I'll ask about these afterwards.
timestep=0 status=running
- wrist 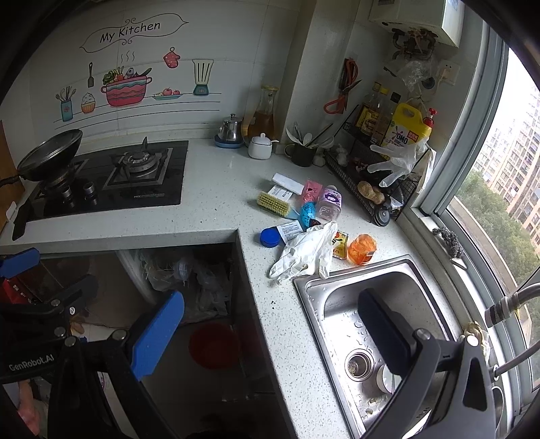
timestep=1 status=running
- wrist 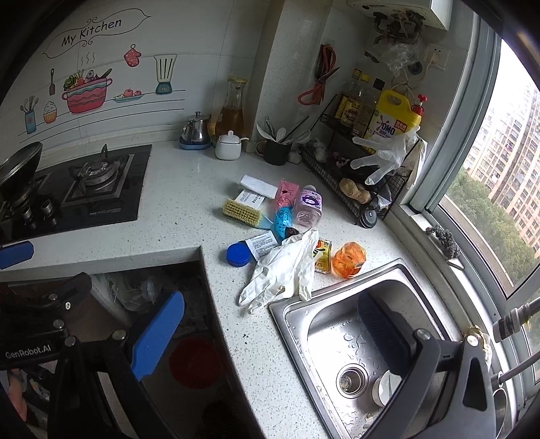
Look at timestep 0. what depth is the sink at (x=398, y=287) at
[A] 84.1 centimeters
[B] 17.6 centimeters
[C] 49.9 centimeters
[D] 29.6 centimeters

C

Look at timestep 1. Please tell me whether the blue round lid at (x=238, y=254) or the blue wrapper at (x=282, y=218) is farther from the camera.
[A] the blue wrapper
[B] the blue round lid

A

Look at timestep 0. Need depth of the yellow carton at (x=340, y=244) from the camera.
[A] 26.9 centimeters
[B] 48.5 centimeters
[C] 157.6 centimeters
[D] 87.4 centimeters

B

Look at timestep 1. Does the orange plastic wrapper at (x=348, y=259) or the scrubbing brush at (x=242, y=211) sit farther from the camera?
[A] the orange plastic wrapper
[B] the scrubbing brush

B

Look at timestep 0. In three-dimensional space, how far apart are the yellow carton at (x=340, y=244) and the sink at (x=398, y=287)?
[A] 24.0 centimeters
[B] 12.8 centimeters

A

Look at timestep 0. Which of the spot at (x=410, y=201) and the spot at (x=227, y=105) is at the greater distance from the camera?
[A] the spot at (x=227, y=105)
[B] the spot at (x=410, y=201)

A

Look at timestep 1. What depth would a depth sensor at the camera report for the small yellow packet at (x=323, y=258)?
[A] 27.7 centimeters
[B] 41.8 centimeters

B

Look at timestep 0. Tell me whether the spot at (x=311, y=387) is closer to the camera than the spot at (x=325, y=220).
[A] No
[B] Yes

B

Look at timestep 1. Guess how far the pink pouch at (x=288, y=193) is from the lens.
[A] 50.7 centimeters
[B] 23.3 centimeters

A

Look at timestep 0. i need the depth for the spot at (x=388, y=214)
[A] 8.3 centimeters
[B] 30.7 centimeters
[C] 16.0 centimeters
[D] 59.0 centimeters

D

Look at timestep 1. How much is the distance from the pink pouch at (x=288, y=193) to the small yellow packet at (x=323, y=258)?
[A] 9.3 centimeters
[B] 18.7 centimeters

B

